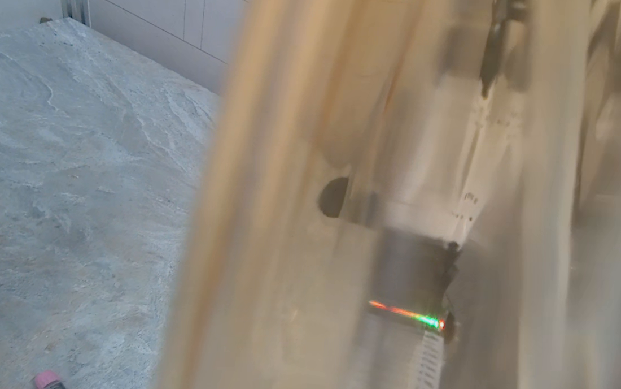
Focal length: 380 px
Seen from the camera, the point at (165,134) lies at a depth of 66.9 centimetres.
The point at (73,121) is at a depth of 63.1 centimetres.
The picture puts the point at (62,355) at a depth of 39.5 centimetres.
